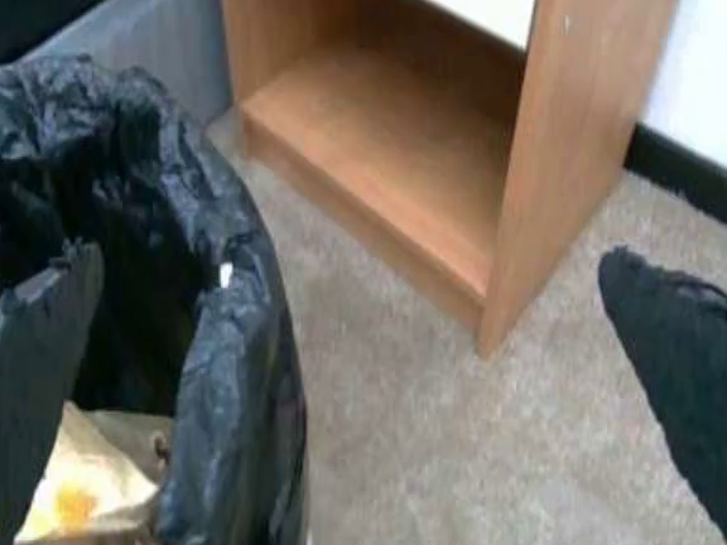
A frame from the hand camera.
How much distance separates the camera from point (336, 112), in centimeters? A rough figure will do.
~78 centimeters
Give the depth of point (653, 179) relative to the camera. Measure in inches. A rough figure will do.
~32 inches
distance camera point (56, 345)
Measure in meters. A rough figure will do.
~0.10 meters
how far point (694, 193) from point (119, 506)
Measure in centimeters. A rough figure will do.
~72 centimeters
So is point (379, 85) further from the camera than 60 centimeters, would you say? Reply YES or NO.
YES
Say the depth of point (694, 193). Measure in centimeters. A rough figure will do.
~78 centimeters
